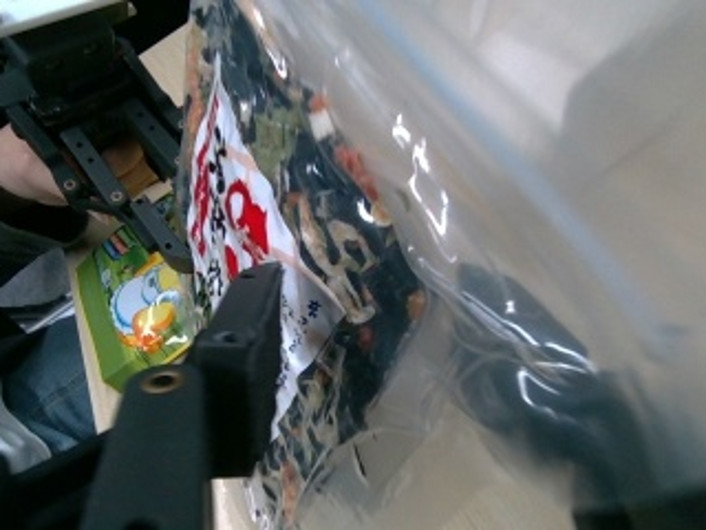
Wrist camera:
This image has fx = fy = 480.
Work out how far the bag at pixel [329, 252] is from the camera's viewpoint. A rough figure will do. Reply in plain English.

The depth of the bag at pixel [329, 252] is 10 cm.

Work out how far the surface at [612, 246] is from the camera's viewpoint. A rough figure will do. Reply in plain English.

The depth of the surface at [612, 246] is 24 cm.

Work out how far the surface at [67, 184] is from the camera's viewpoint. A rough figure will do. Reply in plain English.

The depth of the surface at [67, 184] is 22 cm.

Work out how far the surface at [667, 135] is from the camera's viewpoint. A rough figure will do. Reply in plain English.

The depth of the surface at [667, 135] is 27 cm.

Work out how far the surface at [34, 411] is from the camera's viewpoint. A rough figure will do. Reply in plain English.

The depth of the surface at [34, 411] is 42 cm.

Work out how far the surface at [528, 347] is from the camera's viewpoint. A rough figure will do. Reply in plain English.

The depth of the surface at [528, 347] is 23 cm.

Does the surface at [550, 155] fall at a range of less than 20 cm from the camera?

No.

